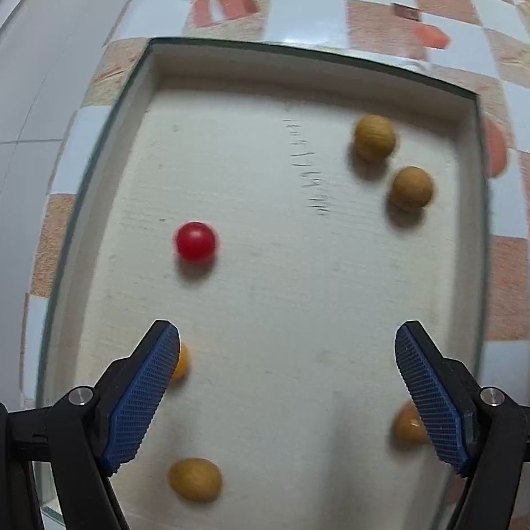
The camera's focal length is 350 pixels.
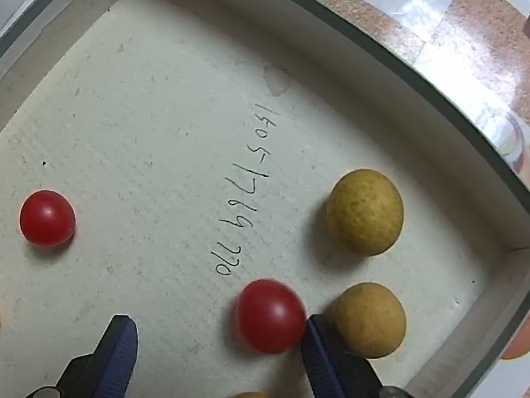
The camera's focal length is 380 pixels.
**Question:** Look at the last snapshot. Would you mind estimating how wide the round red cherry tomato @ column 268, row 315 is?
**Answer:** Best guess: 2.3 centimetres.

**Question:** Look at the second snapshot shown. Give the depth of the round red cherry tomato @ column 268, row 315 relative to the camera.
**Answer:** Roughly 10.9 centimetres from the viewpoint.

